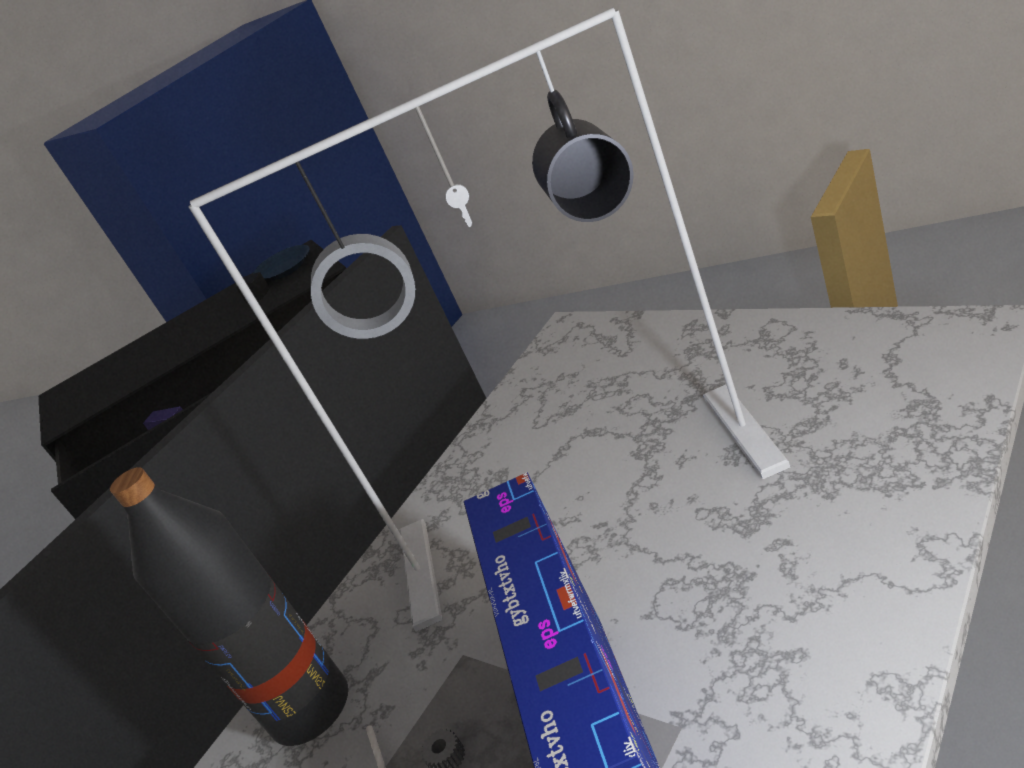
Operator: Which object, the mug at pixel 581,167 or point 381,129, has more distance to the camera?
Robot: Point 381,129, by depth.
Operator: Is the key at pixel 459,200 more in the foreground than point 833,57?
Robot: Yes.
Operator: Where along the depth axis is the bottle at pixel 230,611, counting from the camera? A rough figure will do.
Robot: I'd say 787 mm.
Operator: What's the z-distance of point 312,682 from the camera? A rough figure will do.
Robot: Around 859 mm.
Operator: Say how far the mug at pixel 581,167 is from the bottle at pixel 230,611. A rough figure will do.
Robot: Straight line: 504 mm.
